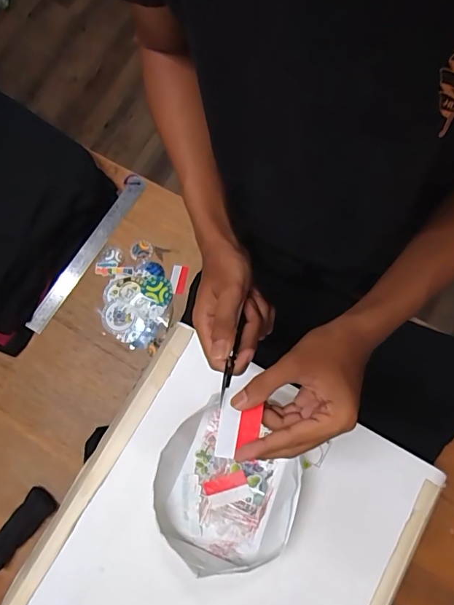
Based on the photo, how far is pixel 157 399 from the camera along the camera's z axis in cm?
57.0

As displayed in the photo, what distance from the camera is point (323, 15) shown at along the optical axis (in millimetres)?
425

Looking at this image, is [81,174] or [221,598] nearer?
[221,598]

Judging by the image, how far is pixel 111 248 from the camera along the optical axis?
2.578ft

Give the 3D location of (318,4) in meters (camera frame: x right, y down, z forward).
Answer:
(0.091, -0.298, 0.421)

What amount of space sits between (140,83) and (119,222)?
3.945 feet

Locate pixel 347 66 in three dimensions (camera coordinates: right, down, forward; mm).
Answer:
(126, -246, 439)

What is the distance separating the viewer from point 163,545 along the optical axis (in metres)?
0.538

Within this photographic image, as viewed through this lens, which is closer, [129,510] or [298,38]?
[298,38]

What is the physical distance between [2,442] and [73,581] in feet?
0.994

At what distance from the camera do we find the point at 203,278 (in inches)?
16.69

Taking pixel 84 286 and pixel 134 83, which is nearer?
pixel 84 286

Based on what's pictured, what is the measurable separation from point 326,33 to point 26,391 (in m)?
0.692

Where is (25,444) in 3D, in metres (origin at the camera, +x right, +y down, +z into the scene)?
(-0.333, 0.235, 0.739)

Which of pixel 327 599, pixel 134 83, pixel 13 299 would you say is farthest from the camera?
pixel 134 83

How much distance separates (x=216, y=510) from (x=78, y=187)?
562 millimetres

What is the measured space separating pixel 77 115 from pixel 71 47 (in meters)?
0.317

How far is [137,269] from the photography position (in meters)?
0.771

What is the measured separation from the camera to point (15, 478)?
0.724m

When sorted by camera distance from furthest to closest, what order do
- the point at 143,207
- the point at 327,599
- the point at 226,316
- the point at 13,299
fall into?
the point at 143,207 → the point at 13,299 → the point at 327,599 → the point at 226,316

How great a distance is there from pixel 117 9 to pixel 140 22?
1.723m

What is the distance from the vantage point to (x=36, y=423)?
29.38 inches

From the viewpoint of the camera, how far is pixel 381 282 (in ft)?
1.307
